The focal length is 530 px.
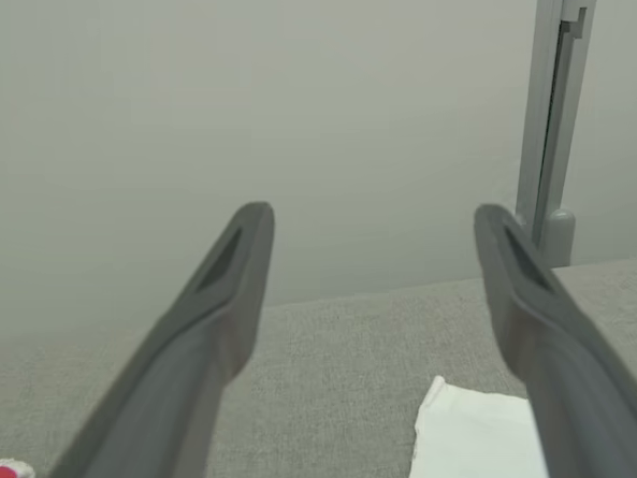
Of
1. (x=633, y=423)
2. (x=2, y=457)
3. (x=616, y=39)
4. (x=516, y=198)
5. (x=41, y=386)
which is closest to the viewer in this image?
(x=633, y=423)

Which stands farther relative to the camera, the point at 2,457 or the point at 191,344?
the point at 2,457

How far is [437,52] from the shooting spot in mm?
532

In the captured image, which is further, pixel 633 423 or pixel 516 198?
pixel 516 198

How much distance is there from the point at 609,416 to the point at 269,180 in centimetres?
56.8

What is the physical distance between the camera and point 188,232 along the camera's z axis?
2.132 feet

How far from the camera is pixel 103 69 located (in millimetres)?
541

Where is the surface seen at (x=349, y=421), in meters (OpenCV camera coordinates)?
(0.018, 0.098, 0.294)

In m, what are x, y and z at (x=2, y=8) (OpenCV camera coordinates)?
(-0.297, -0.218, 0.508)

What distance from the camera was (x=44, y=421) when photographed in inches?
12.95

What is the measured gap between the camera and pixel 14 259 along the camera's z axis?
0.666 m

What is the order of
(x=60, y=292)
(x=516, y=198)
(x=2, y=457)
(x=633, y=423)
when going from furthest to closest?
(x=60, y=292) > (x=516, y=198) > (x=2, y=457) > (x=633, y=423)

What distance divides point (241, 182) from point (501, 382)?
1.300 feet

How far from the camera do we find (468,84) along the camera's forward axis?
1.809 feet

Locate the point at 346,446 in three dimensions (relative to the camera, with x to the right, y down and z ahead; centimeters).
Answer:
(1.5, 10.6, 28.1)

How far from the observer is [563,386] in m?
0.065

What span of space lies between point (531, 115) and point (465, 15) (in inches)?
5.75

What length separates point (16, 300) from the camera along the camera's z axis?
700 mm

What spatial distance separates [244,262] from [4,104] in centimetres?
58.0

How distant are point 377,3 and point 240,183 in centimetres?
25.2

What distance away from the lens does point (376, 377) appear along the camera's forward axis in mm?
319

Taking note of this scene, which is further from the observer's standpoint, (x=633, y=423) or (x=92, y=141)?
(x=92, y=141)

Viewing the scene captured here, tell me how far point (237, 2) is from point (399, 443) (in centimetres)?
42.3
